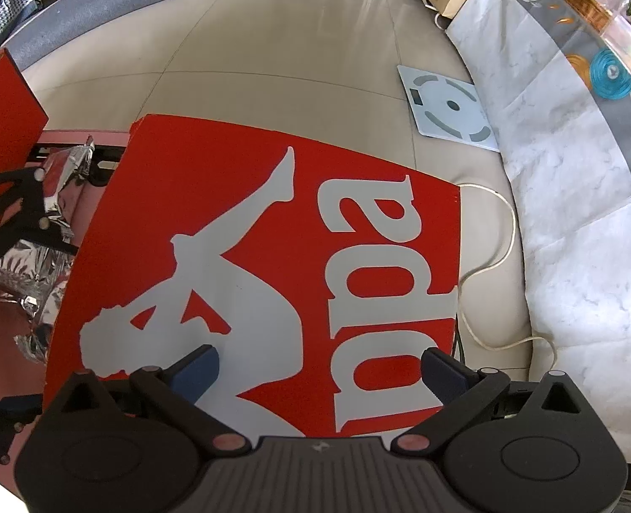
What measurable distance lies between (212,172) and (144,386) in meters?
0.144

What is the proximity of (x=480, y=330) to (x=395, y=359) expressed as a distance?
438mm

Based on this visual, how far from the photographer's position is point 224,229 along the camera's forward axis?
17.4 centimetres

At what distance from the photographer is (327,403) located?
14.9 centimetres

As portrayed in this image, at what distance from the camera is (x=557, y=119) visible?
44.4 cm

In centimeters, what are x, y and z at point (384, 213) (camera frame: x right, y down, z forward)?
(4.2, -2.7, 19.0)

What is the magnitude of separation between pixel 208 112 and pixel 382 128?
367 mm

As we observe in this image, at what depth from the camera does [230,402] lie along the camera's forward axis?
0.144 meters

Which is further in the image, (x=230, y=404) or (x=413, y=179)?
(x=413, y=179)

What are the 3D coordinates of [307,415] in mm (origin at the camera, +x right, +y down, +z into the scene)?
(-4, 81, 146)

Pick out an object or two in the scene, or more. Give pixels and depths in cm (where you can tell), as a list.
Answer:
- white cable [514,225]
- tiled floor [275,46]: 68.3 cm

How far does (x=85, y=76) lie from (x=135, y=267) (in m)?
0.862

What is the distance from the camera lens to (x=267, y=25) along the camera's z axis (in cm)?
72.2

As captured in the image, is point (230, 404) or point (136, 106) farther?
point (136, 106)

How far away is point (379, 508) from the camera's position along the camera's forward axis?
37mm

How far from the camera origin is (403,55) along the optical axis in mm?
747

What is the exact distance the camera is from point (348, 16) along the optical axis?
799mm

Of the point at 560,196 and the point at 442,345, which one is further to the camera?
the point at 560,196
